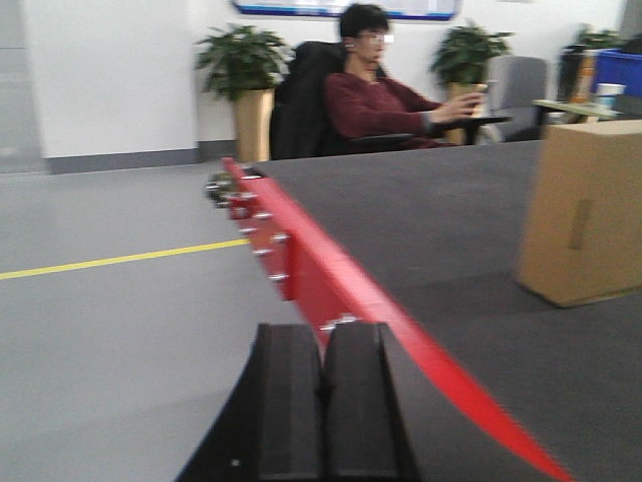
[INFO] nearest to cam (the spot at pixel [128, 220]|the spot at pixel [241, 290]): the spot at pixel [241, 290]
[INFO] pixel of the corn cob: not in view
[INFO] Euclidean the table located at [332, 286]–the spot at pixel [348, 45]: 1.68m
[INFO] brown cardboard box (x, y): [590, 210]
[INFO] which farther the spot at pixel [376, 95] vs the spot at pixel [11, 367]: the spot at pixel [376, 95]
